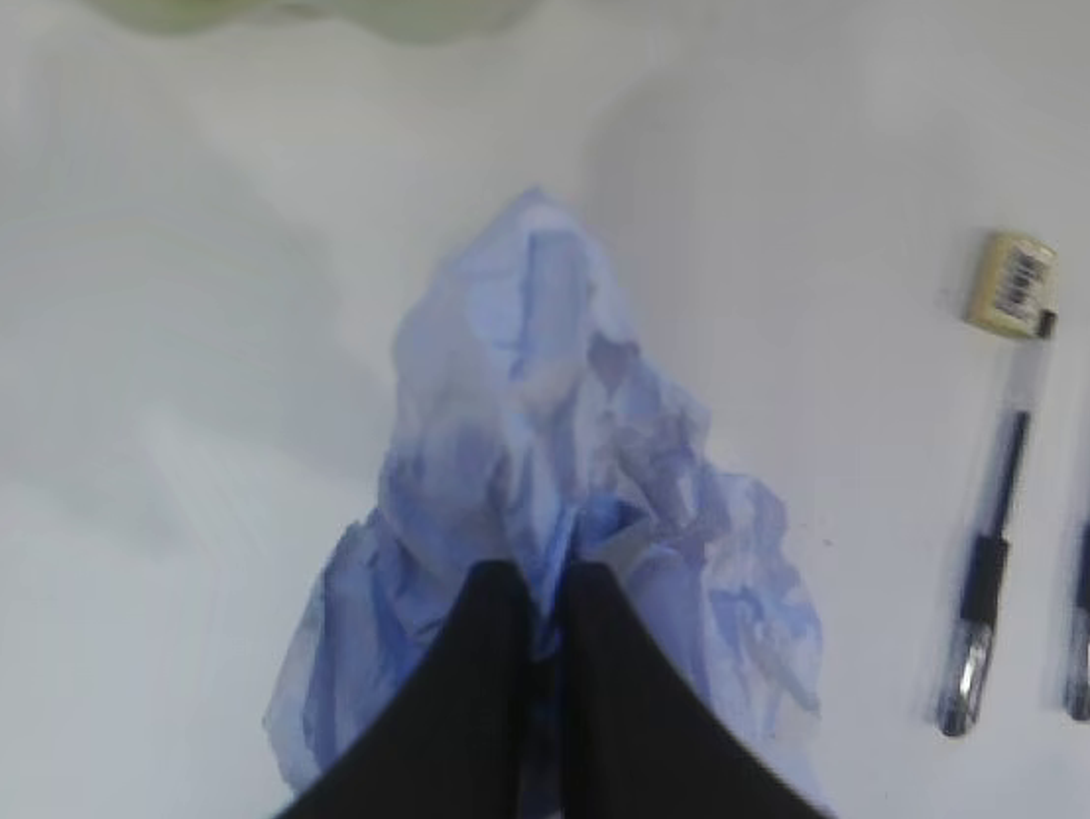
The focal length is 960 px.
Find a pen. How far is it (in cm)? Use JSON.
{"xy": [980, 601], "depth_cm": 32.5}
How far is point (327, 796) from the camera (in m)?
0.072
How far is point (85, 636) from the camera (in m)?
0.264
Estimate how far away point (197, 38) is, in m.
0.277
